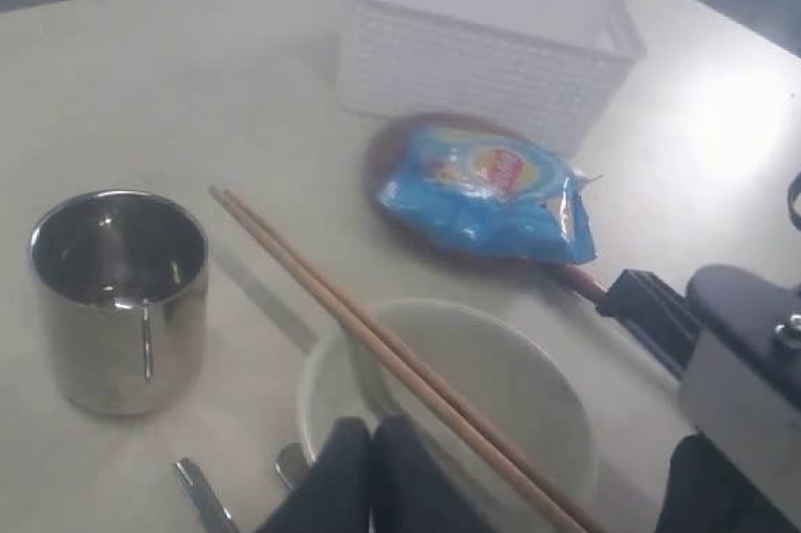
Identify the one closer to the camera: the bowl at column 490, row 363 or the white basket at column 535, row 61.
the bowl
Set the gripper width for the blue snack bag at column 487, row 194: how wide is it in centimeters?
approximately 12.4 cm
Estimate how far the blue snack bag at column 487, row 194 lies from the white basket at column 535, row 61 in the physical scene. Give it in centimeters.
approximately 14.0 cm
